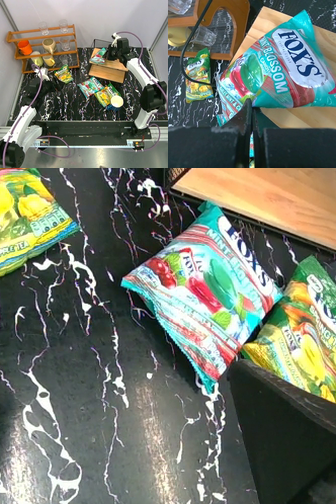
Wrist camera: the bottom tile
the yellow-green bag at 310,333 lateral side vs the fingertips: Right.
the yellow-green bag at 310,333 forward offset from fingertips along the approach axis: 7 inches.
